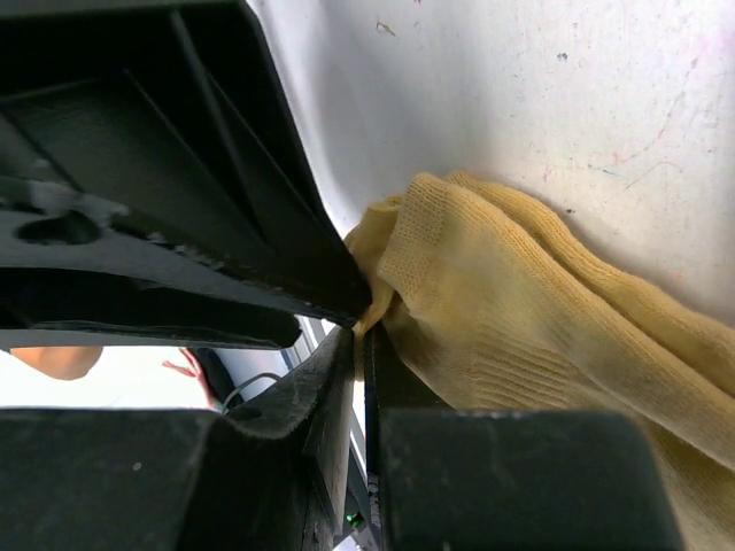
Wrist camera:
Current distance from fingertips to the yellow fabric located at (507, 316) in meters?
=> Something like 0.059 m.
